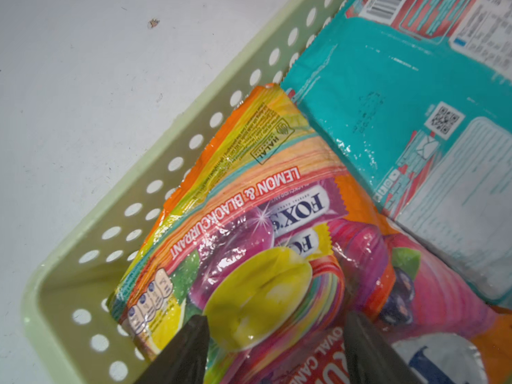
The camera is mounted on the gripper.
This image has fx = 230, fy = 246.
Q: tcp to the teal candy bag seen at (431, 84) along the approach axis, how far
Report lengths in mm.
A: 65 mm
Q: What is the separation between the fingertips and the pale green basket seen at (86, 350) in mm?
A: 83 mm
Q: sideways and vertical correction to aim the gripper at the teal candy bag seen at (431, 84) in mm?
A: right 80 mm / up 81 mm
